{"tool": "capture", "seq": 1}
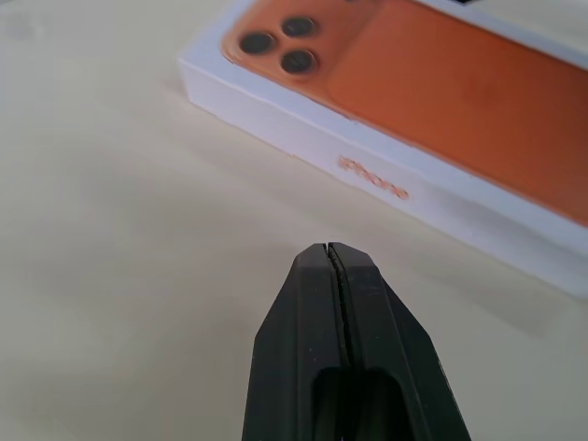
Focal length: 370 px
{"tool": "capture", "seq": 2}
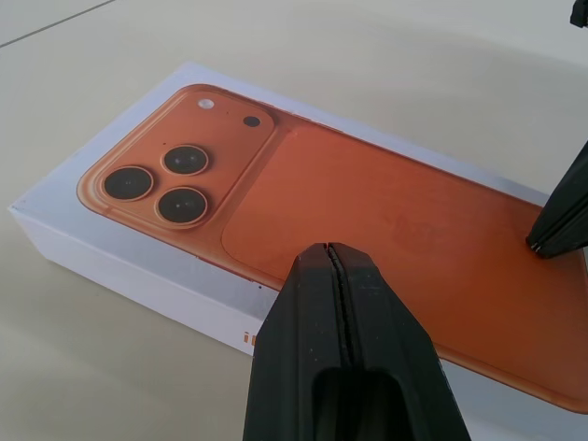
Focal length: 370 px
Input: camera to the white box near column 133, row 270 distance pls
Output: 10.2 centimeters
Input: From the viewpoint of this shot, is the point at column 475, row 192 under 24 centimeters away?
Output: yes
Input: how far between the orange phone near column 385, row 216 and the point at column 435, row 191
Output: 2.5 centimeters
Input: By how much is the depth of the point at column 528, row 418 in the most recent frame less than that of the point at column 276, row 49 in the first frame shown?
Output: 4.7 centimeters
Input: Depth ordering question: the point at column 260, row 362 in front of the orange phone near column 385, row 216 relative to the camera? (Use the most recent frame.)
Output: yes
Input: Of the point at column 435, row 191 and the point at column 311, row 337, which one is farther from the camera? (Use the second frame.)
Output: the point at column 435, row 191
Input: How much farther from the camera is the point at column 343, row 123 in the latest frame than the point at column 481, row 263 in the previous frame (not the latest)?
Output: 2.3 centimeters
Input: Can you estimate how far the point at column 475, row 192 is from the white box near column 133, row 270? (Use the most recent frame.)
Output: 11.9 centimeters
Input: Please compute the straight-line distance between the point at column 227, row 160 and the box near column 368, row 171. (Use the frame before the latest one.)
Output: 5.2 centimeters
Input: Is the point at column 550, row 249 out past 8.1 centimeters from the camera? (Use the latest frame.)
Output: yes
